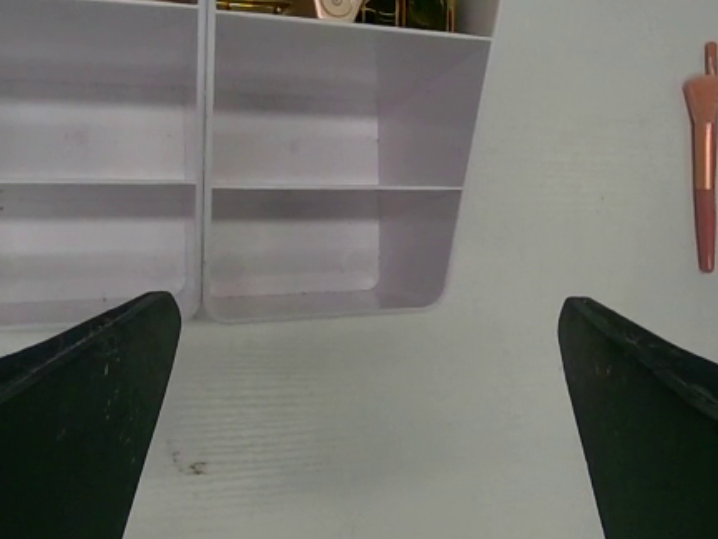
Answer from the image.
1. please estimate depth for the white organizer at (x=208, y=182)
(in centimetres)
21 centimetres.
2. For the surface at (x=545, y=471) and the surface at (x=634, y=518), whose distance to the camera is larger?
The surface at (x=545, y=471).
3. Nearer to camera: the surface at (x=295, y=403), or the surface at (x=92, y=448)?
The surface at (x=92, y=448).
